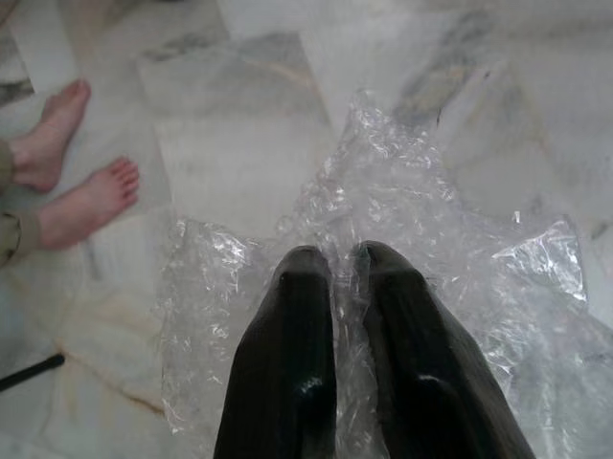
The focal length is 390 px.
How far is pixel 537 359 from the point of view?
0.326ft

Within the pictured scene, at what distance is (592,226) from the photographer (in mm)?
629

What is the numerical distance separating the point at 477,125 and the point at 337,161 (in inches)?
25.25

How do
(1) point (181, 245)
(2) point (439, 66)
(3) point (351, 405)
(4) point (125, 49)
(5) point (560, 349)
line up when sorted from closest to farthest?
(3) point (351, 405) < (5) point (560, 349) < (1) point (181, 245) < (2) point (439, 66) < (4) point (125, 49)

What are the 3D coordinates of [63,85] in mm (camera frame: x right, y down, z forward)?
(-533, -305, 844)

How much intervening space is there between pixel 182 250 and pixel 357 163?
0.063 meters

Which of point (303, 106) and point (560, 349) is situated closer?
point (560, 349)

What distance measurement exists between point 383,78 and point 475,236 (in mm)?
672

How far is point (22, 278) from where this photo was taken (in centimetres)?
83.4

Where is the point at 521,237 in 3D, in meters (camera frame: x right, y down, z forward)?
(0.065, 0.004, 0.118)

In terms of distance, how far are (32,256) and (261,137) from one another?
22.20 inches

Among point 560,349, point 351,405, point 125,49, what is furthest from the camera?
point 125,49

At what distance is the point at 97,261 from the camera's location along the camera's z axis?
2.610 feet

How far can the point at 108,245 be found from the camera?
0.790 metres

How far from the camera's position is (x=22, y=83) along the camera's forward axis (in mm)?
859

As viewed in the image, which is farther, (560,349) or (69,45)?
(69,45)

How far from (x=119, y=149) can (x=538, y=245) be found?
2.775 feet

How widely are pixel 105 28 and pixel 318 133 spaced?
0.539 m

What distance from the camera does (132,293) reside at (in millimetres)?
772

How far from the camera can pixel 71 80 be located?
84.3cm

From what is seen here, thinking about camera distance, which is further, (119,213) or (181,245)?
(119,213)

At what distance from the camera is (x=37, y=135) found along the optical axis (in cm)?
77.6

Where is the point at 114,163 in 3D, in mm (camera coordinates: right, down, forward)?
(-396, -128, 790)
